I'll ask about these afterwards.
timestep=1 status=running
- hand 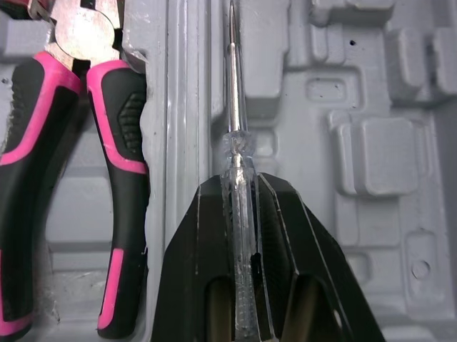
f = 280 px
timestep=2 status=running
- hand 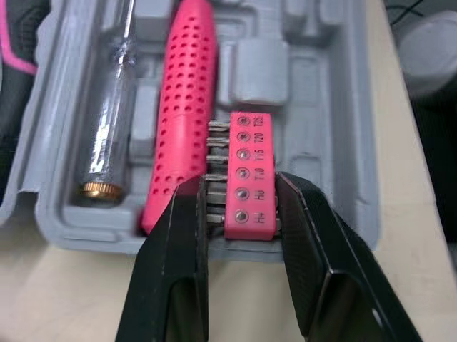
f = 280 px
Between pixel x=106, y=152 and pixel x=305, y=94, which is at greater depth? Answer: pixel x=305, y=94
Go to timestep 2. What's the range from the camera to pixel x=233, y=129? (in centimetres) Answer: 10.5
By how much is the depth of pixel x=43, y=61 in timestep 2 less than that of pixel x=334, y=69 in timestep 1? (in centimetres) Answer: 2.3
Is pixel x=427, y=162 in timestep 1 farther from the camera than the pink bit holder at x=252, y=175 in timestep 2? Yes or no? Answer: yes
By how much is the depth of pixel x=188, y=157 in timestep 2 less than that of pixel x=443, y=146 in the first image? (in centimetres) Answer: 2.3
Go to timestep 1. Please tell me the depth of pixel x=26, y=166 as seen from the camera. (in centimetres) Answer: 9.9
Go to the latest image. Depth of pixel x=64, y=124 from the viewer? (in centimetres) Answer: 9.6
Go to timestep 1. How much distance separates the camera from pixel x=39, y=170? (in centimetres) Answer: 10.3
